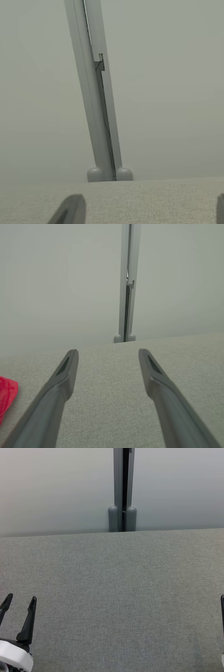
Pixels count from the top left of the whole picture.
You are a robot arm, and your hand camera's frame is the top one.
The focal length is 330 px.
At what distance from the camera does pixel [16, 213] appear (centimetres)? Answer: Roughly 39.2 centimetres from the viewpoint.
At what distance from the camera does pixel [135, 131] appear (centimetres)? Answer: Roughly 74.5 centimetres from the viewpoint.
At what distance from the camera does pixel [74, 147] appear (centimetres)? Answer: Roughly 79.5 centimetres from the viewpoint.
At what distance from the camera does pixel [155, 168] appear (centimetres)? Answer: Roughly 76.5 centimetres from the viewpoint.
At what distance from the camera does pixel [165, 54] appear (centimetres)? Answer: Roughly 68.4 centimetres from the viewpoint.
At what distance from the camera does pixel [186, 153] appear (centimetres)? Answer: Roughly 73.9 centimetres from the viewpoint.
